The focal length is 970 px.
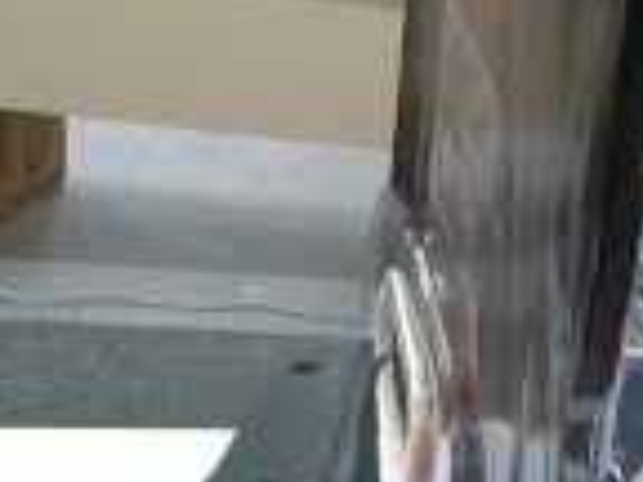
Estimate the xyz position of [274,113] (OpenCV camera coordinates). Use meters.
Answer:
(-0.063, -0.193, 1.566)

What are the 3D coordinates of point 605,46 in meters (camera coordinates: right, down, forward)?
(0.022, -0.015, 0.073)

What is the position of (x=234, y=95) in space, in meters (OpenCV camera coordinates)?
(-0.122, -0.216, 1.548)

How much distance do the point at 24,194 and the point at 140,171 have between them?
0.984 feet

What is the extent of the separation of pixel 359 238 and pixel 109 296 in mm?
555

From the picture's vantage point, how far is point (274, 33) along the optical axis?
1505mm

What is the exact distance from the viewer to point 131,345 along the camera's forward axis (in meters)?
1.593

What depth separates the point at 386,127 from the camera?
159.3 cm

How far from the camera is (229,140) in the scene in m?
2.404

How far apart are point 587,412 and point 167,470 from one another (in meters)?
0.333

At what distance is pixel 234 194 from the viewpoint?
214.8cm

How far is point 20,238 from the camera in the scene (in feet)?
6.064

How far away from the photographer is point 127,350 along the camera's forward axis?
1.583 m

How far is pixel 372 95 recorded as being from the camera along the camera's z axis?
1.562 m

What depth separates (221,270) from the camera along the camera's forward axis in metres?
1.848
